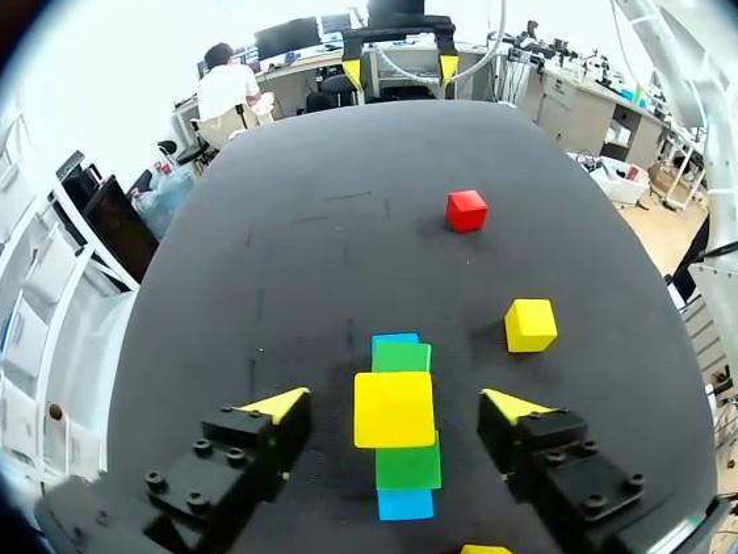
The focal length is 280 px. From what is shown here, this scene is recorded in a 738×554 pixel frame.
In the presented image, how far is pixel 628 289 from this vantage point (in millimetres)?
200

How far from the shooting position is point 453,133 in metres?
0.412

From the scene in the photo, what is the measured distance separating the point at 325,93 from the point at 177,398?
2.079 metres

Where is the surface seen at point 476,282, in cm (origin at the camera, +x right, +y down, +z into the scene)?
(9.4, 0.5, 23.1)

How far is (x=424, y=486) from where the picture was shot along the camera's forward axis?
0.097 m

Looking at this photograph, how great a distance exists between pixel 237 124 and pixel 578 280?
6.519 feet

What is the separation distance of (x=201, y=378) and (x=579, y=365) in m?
0.325

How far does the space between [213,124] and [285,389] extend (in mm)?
1908

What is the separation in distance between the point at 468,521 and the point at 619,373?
0.176m

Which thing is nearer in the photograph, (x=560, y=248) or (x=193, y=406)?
(x=193, y=406)

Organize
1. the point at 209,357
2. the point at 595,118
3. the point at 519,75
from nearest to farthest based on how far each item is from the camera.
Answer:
the point at 209,357 < the point at 595,118 < the point at 519,75

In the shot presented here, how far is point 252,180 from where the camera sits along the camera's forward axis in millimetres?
391

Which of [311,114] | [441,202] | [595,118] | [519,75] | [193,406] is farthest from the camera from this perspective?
[519,75]

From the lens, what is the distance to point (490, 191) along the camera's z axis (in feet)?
1.010

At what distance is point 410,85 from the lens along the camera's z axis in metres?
2.126

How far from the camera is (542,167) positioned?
1.108 ft

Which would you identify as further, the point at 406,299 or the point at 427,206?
the point at 427,206

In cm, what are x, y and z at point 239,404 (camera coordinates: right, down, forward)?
(-10.6, 10.0, 18.7)

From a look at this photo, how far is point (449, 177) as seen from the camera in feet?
1.081

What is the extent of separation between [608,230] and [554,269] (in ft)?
0.447

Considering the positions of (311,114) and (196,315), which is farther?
(311,114)

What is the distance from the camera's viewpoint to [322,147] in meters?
0.422

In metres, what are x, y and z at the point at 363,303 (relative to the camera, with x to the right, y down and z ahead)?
(-0.005, 0.023, 0.232)
